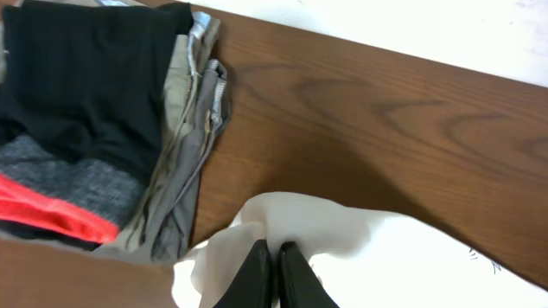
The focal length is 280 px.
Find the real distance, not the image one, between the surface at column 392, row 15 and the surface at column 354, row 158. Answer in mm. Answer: That's roughly 188mm.
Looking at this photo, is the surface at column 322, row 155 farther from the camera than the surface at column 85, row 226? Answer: Yep.
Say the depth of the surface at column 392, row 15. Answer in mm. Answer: That's 351mm.
